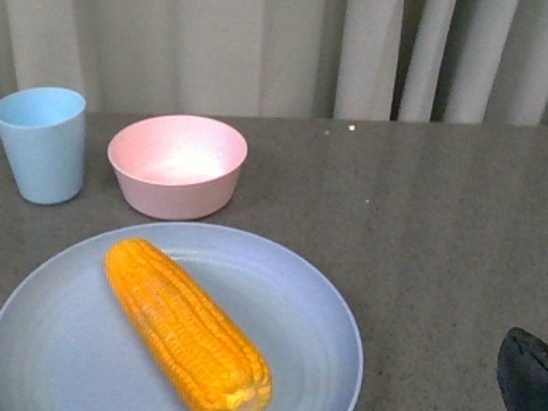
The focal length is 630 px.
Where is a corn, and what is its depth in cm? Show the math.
Location: (217, 370)
Endpoints: (156, 357), (216, 303)
Apparent size = sqrt((216 - 156)**2 + (357 - 303)**2) = 81 px
Actual size ~ 4.7 cm
Distance from the camera = focal length * actual size / apparent size = 630 * 4.7 / 81 = 36.6 cm
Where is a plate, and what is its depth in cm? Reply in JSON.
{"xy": [83, 402], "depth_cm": 37.4}
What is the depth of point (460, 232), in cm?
52.7
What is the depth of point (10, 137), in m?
0.520
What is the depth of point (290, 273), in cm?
44.2
